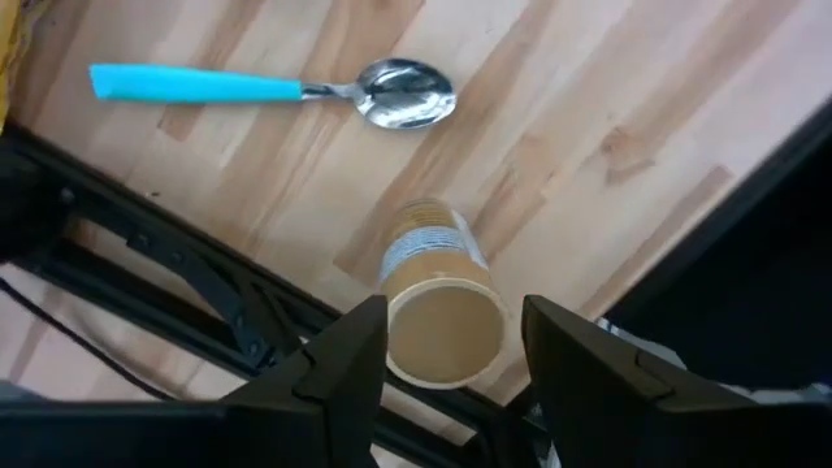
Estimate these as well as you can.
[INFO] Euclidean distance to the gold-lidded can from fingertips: 6.8 centimetres
